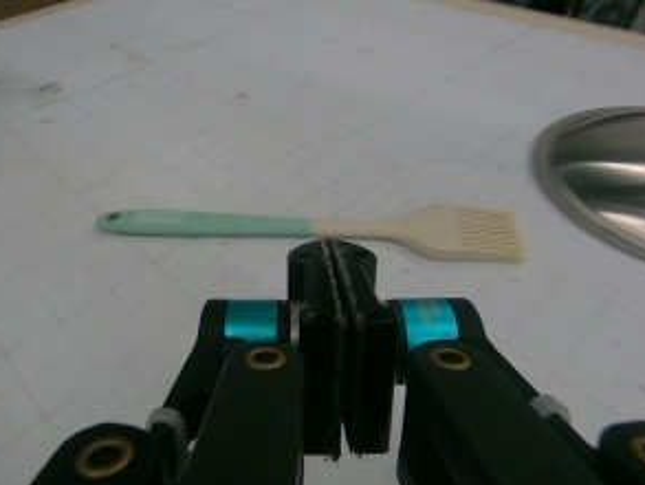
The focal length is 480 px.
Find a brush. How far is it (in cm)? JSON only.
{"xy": [311, 228], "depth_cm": 23.4}
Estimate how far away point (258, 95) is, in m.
0.338
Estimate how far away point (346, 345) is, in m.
0.077
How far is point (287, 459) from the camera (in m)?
0.052
